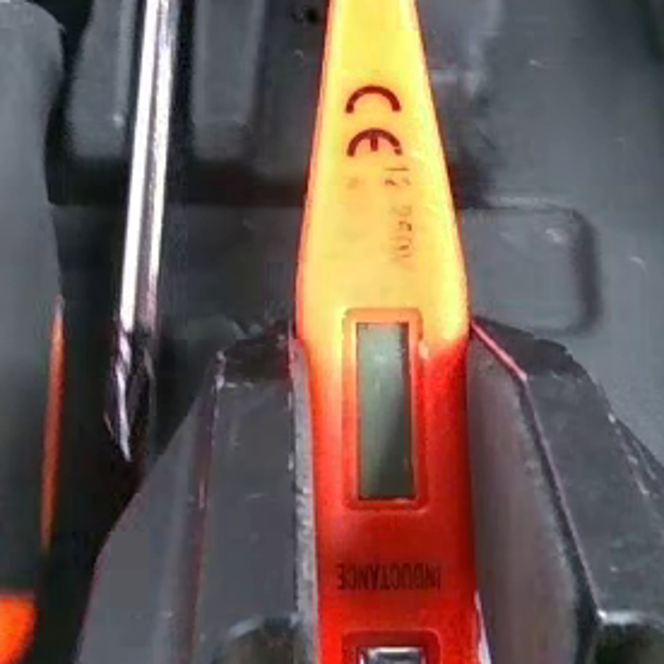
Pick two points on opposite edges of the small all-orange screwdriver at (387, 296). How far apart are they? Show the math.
Actual span ≈ 1.6 cm
Endpoints: (298, 299), (466, 295)
Span in the image = √((466 - 298)² + (299 - 295)²) = 168 px
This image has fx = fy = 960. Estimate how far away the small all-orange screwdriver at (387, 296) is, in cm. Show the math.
Depth = focal length × actual span / span in the image = 960 × 1.6 / 168 = 9.1 cm
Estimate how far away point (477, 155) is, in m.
0.126
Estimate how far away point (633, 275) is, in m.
0.133
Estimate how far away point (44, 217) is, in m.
0.116
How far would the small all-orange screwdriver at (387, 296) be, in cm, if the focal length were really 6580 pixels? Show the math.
Depth = focal length × actual span / span in the image = 6580 × 1.6 / 168 = 62.7 cm
